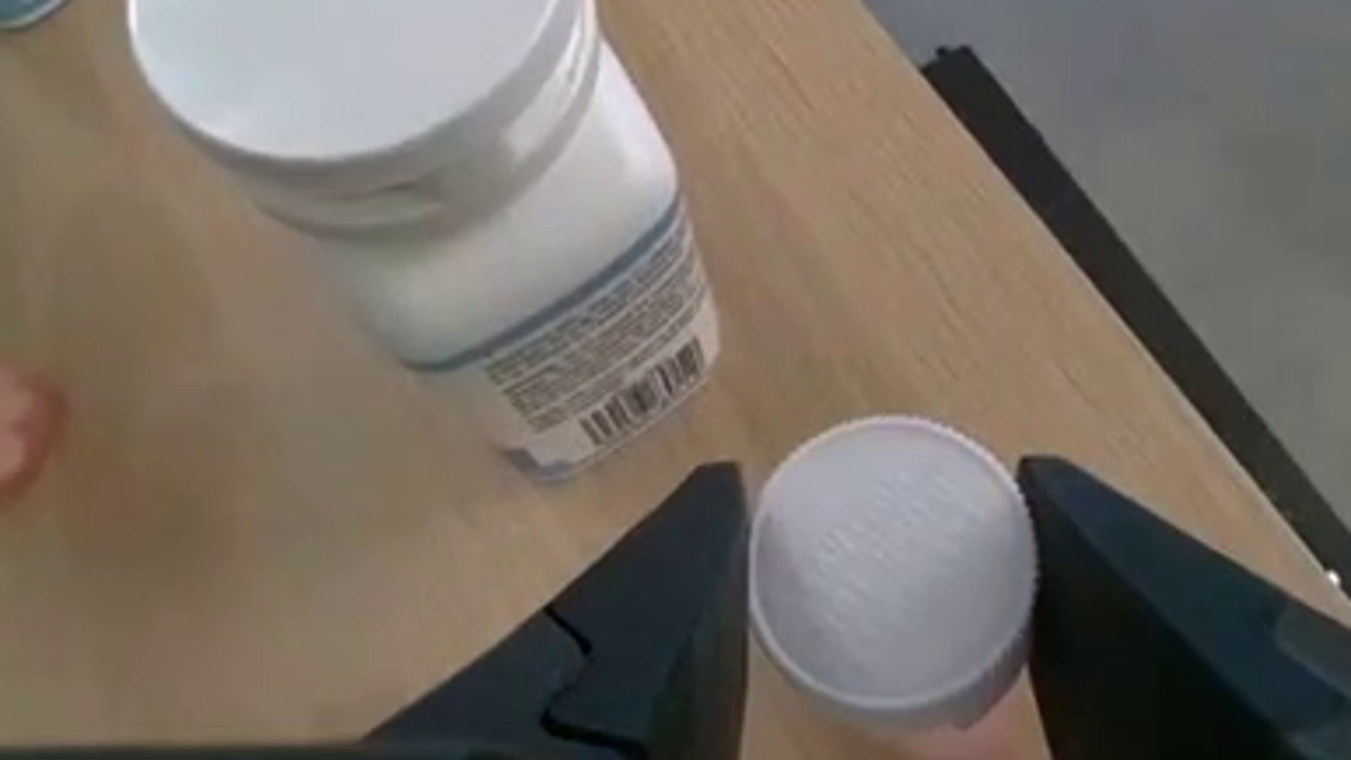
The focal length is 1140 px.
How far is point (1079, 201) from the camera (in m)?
1.250
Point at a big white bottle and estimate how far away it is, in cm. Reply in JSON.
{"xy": [421, 124], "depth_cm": 9.3}
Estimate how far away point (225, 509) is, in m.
0.167
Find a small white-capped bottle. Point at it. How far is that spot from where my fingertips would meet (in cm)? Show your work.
Where the fingertips would meet: pixel (894, 506), depth ≈ 10.9 cm
Small white-capped bottle: pixel (890, 572), depth ≈ 9.4 cm
Ahead = object depth − fingertip depth = 9.4 − 10.9 = -1.5 cm
Right of the fingertips ≈ -0.2 cm
Down from the fingertips ≈ 0.3 cm
Straight-line distance = √(ahead² + right² + down²) = √((-1.5)² + (-0.2)² + 0.3²) = 1.5 cm
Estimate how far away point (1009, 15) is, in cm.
133.8
